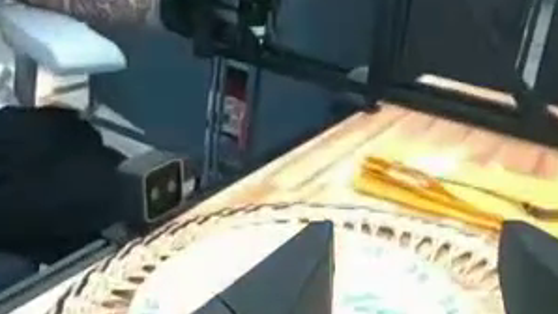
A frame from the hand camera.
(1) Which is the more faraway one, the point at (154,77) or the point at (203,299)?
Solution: The point at (154,77) is deeper.
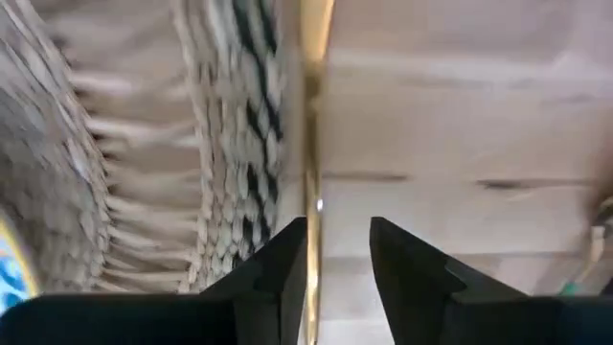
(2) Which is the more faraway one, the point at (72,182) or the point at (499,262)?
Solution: The point at (499,262) is deeper.
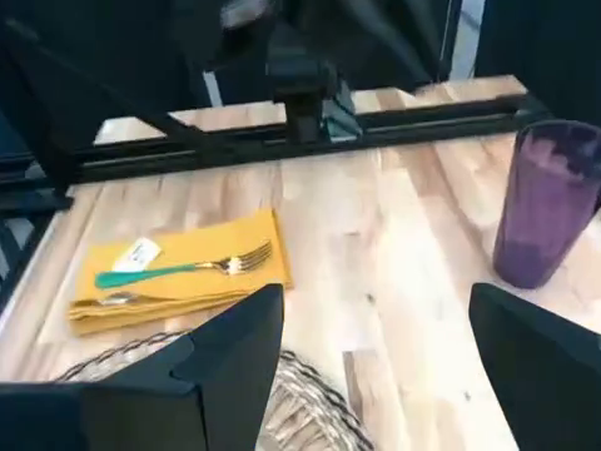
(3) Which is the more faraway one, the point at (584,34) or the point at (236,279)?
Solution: The point at (584,34) is deeper.
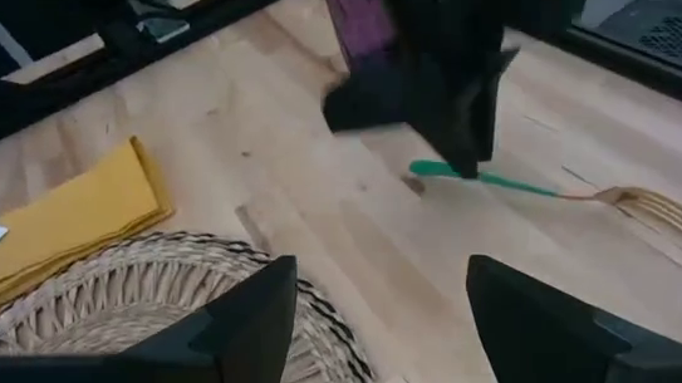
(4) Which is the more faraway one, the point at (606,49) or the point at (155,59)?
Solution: The point at (155,59) is deeper.
